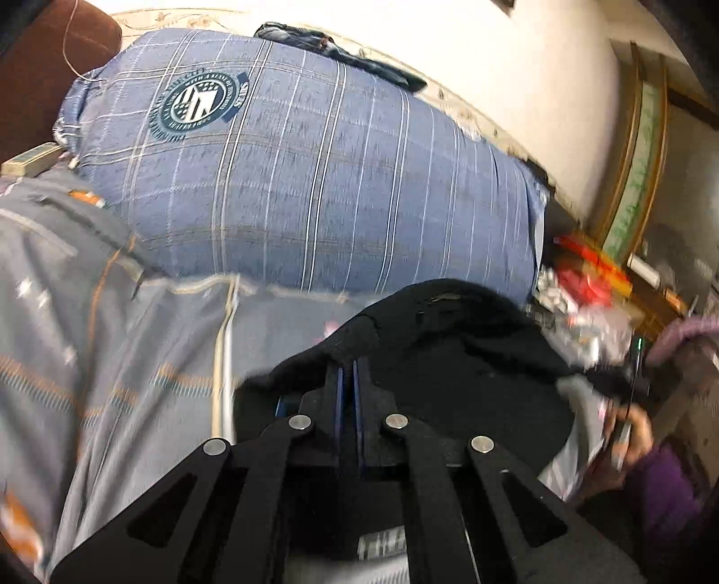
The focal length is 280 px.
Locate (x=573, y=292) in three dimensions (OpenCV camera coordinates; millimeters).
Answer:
(789, -9, 725)

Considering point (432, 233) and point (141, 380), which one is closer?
point (141, 380)

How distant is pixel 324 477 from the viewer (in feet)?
0.20

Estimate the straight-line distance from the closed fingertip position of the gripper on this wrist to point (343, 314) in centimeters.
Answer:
29.3

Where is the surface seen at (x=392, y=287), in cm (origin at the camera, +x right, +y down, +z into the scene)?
(9.7, -1.5, 56.7)

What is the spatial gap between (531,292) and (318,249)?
766 millimetres

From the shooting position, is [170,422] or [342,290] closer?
[170,422]

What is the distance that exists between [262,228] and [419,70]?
0.72 m

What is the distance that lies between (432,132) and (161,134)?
52.7 cm

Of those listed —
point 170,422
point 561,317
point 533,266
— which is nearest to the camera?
point 170,422

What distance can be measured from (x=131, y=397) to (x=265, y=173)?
36.3 cm

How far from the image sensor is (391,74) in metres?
0.46

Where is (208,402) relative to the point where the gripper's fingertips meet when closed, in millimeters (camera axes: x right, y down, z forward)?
(-126, 64, 89)

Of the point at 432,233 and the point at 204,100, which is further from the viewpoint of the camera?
the point at 432,233

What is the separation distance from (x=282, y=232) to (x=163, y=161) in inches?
9.14

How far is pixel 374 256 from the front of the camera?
1.705 feet

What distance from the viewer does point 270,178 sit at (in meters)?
0.40

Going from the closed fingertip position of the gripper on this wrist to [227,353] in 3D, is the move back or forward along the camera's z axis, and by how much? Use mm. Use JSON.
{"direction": "forward", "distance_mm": 149}

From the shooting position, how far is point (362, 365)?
10.5 centimetres

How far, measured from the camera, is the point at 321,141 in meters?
0.42

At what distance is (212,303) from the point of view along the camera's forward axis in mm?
319

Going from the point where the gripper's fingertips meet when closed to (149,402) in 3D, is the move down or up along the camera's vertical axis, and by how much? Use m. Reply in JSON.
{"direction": "down", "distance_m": 0.054}

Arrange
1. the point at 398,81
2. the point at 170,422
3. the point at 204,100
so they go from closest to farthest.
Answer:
the point at 170,422
the point at 204,100
the point at 398,81

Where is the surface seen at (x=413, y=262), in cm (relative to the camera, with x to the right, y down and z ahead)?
(14.0, -6.8, 56.1)

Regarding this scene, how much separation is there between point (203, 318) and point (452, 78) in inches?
38.70

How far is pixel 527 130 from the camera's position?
855mm

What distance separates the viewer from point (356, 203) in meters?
0.47
